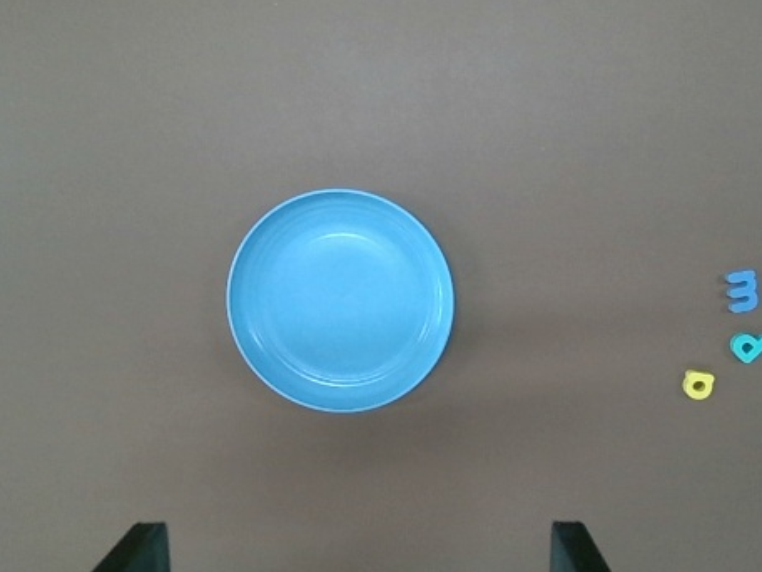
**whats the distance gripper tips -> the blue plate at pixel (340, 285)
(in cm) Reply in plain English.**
Distance from the fingertips to the blue plate: 42.3 centimeters.

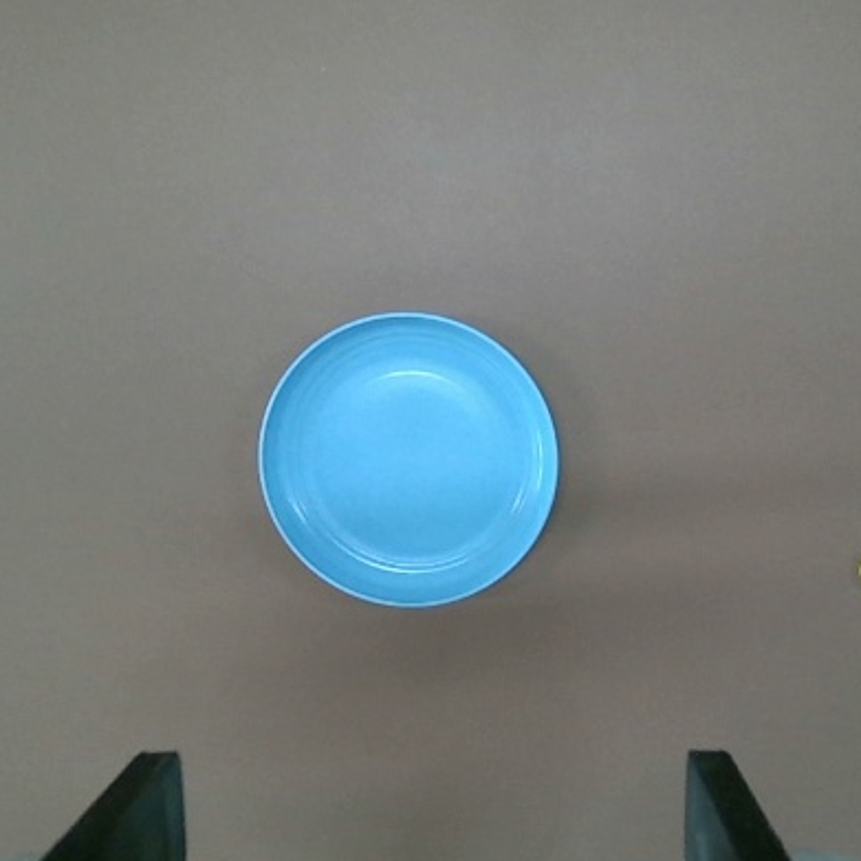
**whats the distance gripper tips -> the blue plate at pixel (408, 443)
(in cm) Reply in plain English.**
Distance from the fingertips to the blue plate: 42.3 centimeters.

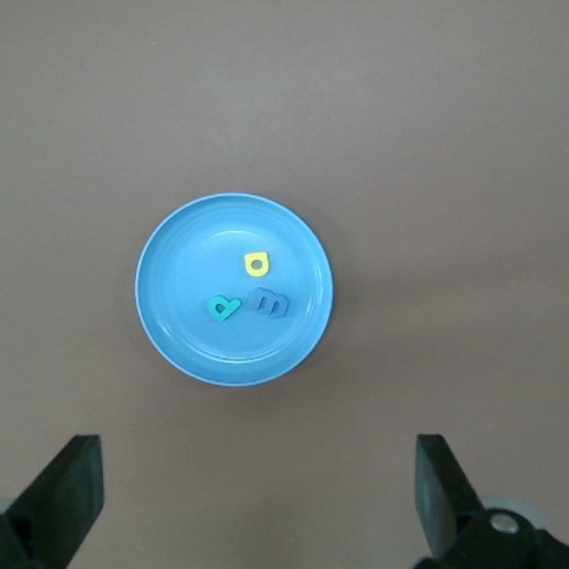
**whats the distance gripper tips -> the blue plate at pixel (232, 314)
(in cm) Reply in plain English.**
Distance from the fingertips to the blue plate: 39.4 centimeters.

